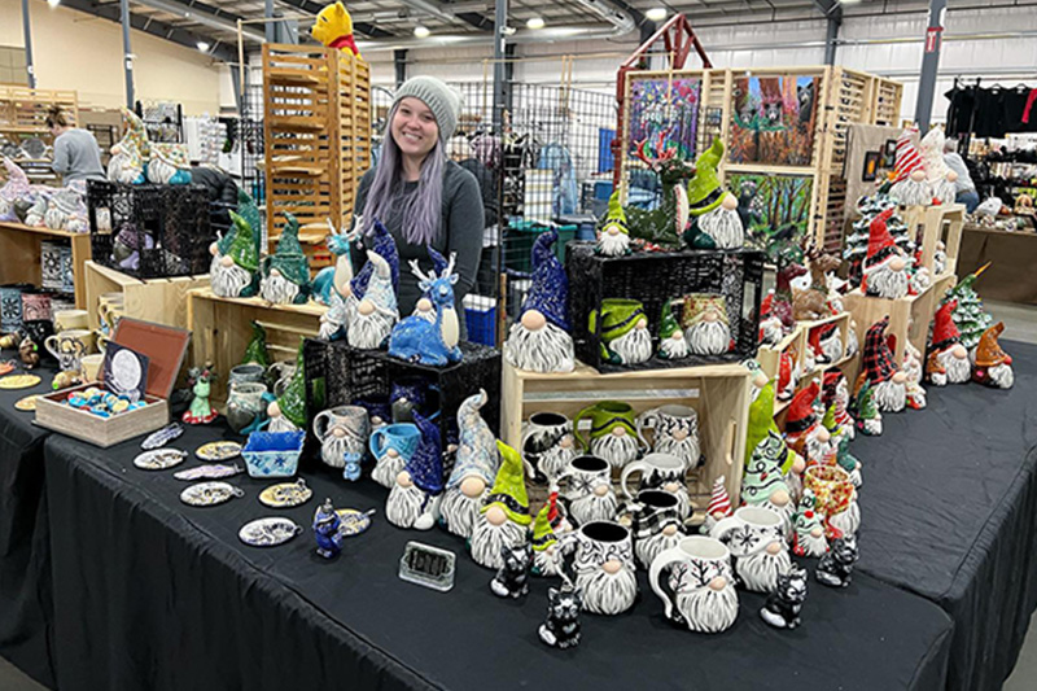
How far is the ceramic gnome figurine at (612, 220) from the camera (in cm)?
166.5
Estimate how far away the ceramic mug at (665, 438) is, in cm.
181.6
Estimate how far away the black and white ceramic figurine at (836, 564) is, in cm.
151.8
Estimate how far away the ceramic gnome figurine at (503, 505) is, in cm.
152.2
